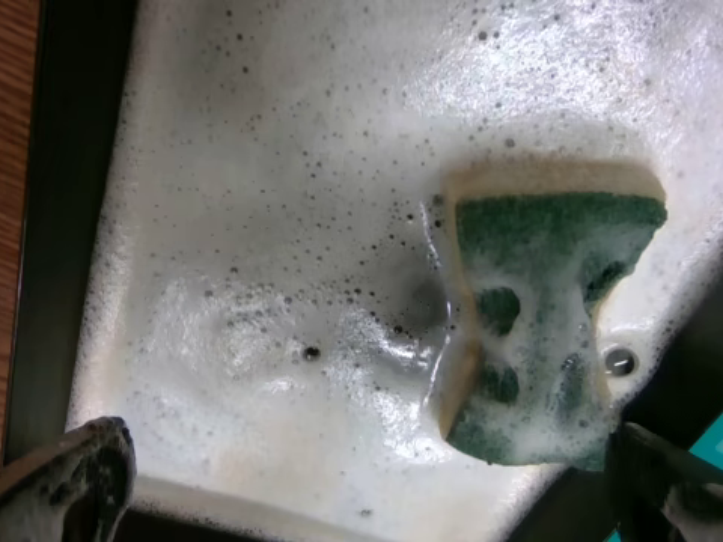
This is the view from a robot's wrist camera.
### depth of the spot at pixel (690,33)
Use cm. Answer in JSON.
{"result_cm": 11.7}

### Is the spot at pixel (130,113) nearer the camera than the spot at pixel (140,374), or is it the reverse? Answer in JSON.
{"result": "spot at pixel (130,113)"}

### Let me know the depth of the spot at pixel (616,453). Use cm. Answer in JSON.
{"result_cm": 9.2}

